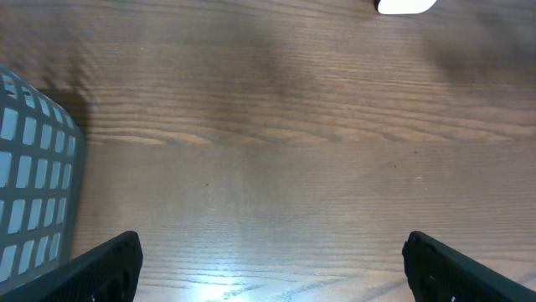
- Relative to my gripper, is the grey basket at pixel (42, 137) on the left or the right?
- left
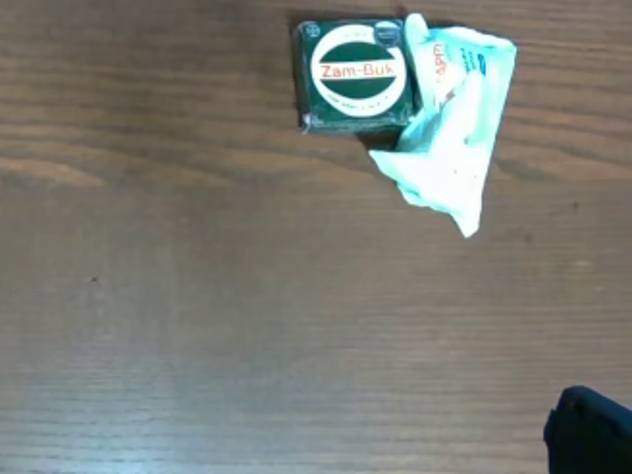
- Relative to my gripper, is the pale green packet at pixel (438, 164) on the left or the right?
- right
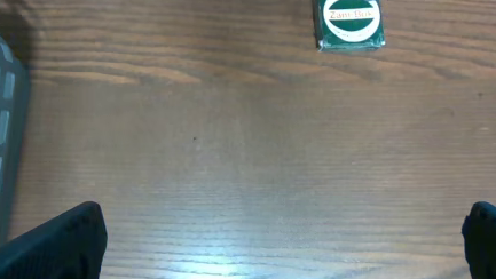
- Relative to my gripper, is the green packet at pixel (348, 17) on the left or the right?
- right
